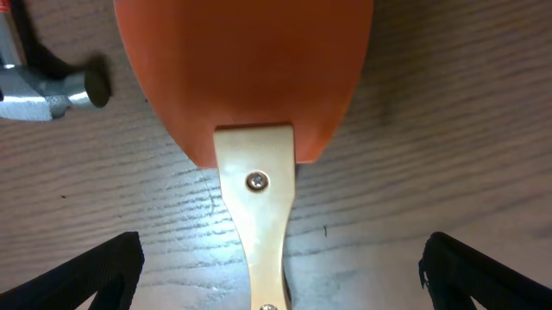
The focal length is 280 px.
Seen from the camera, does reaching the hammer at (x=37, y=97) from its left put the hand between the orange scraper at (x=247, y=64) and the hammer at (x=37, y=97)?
no
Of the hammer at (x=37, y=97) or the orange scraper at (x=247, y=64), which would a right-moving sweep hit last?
the orange scraper
